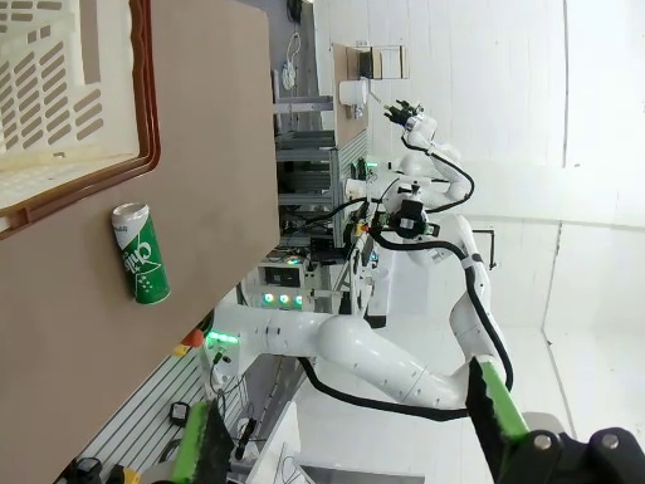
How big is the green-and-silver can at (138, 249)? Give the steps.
Actual size ≈ 14.0 cm
Opposite edges: (127, 203), (153, 303)
Size in the image = √((153 − 127)² + (303 − 203)²) = 103 px
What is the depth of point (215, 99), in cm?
78.2
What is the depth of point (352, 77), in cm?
268.5
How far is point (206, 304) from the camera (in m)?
0.83
